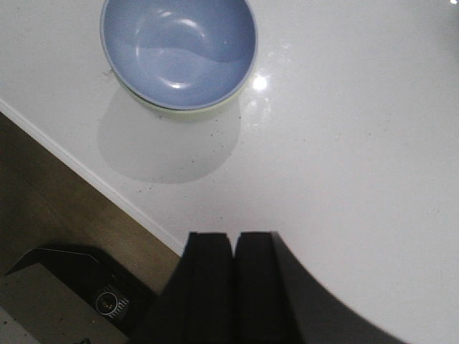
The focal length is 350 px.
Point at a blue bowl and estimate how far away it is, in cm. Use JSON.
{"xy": [182, 54], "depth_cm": 36.6}
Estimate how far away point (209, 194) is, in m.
0.339
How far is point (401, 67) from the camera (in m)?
0.402
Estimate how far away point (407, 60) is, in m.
0.406
